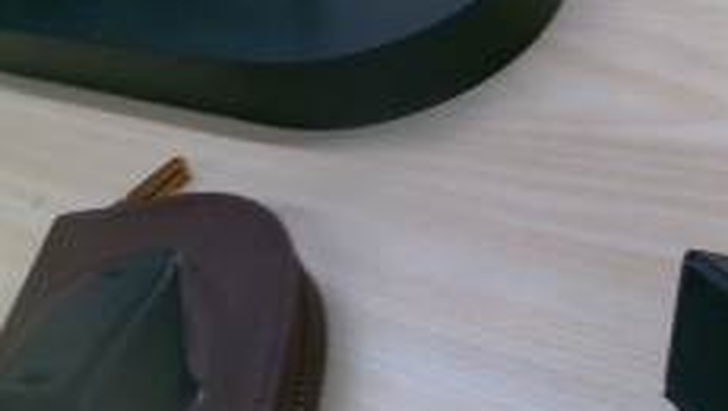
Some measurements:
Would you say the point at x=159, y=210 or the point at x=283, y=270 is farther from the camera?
The point at x=159, y=210 is the more distant one.
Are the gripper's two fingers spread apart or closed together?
Spread apart
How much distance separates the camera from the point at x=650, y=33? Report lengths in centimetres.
The point at x=650, y=33 sits about 21.3 cm away.
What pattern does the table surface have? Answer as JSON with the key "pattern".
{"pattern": "wood grain"}
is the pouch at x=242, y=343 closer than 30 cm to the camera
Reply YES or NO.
YES
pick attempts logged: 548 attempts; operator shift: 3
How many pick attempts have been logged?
548 attempts
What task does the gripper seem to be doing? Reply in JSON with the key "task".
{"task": "reaching towards a small brown case, perhaps to pick it up"}
